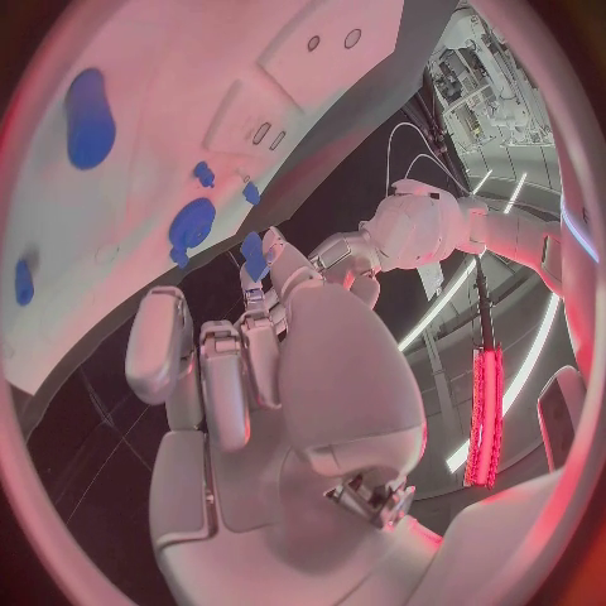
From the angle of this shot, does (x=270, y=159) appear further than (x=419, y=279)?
No

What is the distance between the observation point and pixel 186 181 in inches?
4.72

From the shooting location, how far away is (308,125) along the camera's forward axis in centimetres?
19.4

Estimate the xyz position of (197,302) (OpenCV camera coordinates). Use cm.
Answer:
(-49.4, 0.0, 75.6)

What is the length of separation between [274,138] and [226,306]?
80.3 cm

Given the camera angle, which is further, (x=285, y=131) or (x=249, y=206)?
(x=249, y=206)

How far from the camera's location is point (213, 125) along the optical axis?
0.312 ft

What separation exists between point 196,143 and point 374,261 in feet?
0.764

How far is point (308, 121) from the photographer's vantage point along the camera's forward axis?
18.4cm

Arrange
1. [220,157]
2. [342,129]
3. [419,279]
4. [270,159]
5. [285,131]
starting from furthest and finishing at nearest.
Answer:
[419,279] → [342,129] → [270,159] → [285,131] → [220,157]

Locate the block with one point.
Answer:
(258,253)

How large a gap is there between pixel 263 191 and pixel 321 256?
16.2 centimetres

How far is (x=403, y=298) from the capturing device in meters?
1.063

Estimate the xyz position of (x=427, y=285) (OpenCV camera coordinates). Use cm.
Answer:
(96.0, -9.7, 103.8)

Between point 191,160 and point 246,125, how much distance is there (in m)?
0.054

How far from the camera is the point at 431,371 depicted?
211.6 centimetres

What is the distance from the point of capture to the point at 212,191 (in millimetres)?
167

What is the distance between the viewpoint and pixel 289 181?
1.151 feet
